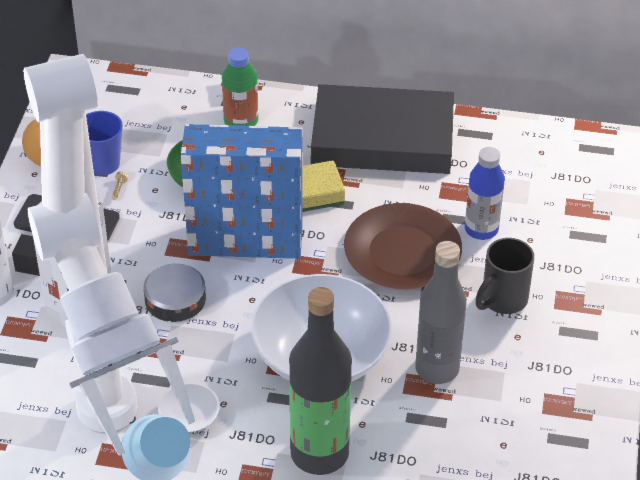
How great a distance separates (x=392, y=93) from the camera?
2596mm

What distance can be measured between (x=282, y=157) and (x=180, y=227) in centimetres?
25.7

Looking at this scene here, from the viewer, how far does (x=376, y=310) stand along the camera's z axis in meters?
2.295

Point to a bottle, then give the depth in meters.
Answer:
(320,391), 2.033 meters

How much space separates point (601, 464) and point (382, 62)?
0.902m

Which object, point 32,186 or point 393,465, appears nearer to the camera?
point 393,465

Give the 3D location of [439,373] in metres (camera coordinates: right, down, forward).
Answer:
(0.158, 0.177, 2.243)

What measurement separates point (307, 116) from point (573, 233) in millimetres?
459

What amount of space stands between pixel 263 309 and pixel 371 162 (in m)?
0.352

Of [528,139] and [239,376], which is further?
[528,139]

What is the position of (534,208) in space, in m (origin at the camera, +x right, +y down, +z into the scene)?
(0.315, -0.046, 2.485)

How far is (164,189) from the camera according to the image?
8.227 feet

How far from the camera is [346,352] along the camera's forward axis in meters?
2.035

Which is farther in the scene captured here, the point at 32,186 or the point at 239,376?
the point at 32,186

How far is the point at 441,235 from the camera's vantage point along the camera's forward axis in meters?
2.433

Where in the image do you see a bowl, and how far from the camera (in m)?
[351, 321], 2.318 m

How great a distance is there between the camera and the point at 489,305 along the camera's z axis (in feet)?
7.631

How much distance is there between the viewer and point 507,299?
7.618ft

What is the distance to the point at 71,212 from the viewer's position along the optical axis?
183.4cm
